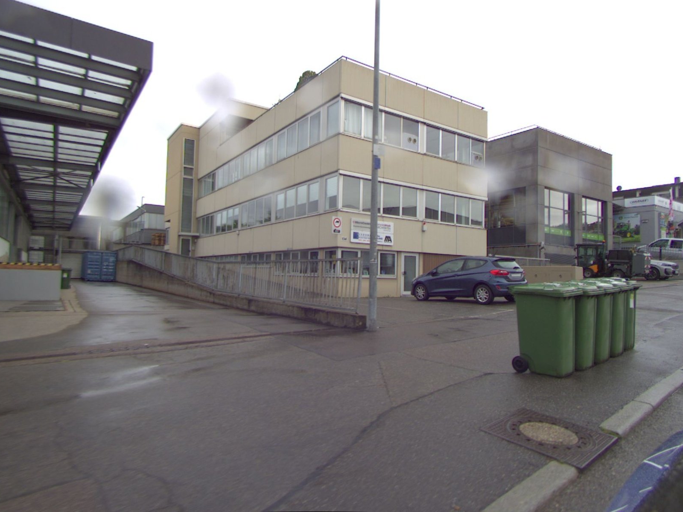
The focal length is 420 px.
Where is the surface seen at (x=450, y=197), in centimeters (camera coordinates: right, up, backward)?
(646, 340, -2577)

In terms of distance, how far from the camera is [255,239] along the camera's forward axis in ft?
82.8

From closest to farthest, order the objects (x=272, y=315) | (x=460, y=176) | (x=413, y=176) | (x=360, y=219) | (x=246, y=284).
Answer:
1. (x=272, y=315)
2. (x=246, y=284)
3. (x=360, y=219)
4. (x=413, y=176)
5. (x=460, y=176)

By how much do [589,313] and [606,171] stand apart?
31617mm

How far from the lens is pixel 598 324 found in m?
5.85

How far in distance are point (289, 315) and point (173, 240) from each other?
2860 centimetres

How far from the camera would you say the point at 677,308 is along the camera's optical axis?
11554 mm

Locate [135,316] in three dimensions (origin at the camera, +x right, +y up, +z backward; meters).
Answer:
(-4.83, -1.36, -9.67)

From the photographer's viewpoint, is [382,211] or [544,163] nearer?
[382,211]

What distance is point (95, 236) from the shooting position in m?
45.8

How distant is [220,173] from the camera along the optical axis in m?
31.8

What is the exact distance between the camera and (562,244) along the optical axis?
28379 millimetres

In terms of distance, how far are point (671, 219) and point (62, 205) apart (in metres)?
50.2

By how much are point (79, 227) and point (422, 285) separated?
4387 centimetres

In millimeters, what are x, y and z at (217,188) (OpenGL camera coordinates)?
(-9389, 4900, -31426)

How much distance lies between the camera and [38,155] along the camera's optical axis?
1440 cm

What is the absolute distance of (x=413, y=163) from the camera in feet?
67.9

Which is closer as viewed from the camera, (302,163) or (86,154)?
(86,154)

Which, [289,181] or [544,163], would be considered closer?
[289,181]

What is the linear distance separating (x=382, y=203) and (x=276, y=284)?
954 centimetres

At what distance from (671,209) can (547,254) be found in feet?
74.1

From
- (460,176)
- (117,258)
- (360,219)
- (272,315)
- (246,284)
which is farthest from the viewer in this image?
(117,258)

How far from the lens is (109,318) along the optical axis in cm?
898
